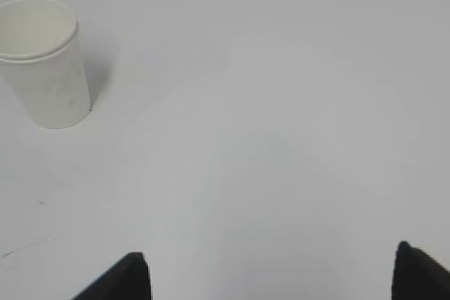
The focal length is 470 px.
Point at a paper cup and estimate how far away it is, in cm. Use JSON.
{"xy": [30, 34], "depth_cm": 41.6}
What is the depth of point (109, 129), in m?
0.419
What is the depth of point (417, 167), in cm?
42.2
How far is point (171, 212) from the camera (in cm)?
37.3
